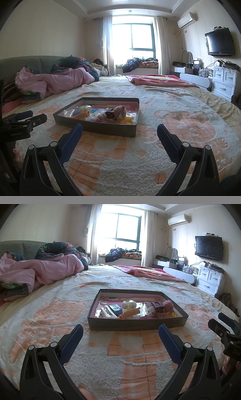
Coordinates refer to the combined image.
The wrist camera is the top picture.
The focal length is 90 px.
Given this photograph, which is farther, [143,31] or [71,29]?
[143,31]

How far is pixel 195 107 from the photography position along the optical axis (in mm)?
336

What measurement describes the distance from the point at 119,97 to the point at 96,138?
38.0cm

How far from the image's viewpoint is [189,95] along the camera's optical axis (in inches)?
20.00

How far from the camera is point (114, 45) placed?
2.765 meters

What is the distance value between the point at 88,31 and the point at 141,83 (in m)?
3.109

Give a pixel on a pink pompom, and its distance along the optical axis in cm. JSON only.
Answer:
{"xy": [119, 110], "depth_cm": 27.1}

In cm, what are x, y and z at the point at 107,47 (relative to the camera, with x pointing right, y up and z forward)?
(-37.8, 159.0, 252.1)

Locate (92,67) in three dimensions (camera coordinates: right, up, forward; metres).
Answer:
(-0.443, 0.512, 1.412)

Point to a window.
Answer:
(132, 45)

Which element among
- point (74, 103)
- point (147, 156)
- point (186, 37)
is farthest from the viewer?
point (186, 37)

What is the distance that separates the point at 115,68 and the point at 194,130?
2.846m

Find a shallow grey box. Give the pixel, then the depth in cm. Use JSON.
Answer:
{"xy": [96, 128], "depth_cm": 24.1}

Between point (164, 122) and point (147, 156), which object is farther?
point (164, 122)

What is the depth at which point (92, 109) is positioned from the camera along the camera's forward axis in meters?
0.413

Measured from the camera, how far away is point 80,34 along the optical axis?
92.32 inches

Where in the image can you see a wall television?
(220, 42)

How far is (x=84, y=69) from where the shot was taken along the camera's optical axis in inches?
42.68

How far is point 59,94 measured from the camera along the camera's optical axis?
2.386 feet

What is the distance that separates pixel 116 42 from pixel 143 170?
369.9cm

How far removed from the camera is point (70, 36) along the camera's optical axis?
1905 millimetres
